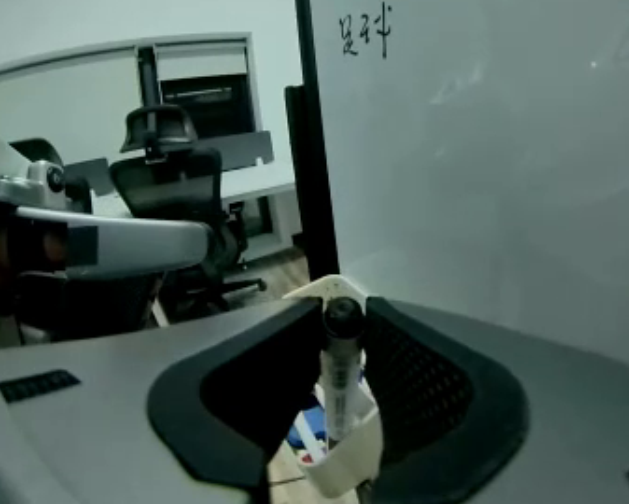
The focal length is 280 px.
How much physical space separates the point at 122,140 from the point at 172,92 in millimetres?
523

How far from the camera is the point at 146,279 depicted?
6.10 inches

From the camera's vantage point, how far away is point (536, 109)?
0.071 meters

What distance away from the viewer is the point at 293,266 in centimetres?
220.6

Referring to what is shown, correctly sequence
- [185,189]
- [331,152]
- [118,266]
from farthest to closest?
[185,189] > [331,152] > [118,266]

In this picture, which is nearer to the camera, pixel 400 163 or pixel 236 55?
pixel 400 163

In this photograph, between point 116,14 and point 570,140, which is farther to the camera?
point 116,14

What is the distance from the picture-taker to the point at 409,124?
12.6cm

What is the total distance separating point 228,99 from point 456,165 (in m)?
2.331

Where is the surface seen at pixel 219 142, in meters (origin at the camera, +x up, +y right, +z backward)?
(0.729, -0.686, -1.839)

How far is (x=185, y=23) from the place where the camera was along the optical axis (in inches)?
59.63

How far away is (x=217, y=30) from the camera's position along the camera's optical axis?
5.306 feet

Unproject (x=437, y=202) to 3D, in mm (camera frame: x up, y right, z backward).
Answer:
(22, 61, -131)

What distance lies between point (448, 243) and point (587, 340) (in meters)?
0.077

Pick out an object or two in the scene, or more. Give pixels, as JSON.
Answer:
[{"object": "marker", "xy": [340, 372]}]

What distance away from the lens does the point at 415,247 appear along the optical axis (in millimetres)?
160

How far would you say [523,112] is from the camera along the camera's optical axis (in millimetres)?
76

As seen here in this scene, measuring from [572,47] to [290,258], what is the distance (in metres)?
2.268
